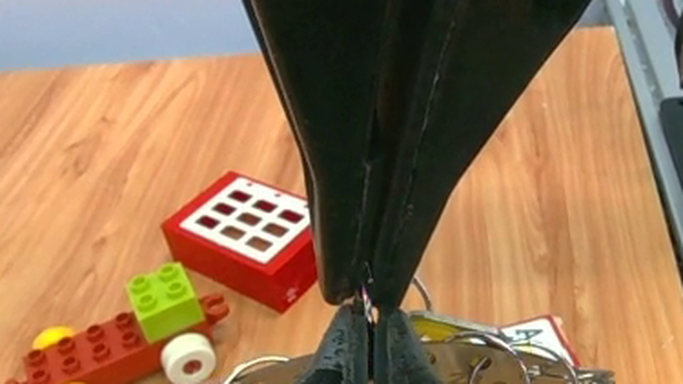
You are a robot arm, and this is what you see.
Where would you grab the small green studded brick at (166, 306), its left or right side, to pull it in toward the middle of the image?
right
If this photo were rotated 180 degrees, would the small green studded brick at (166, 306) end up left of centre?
no
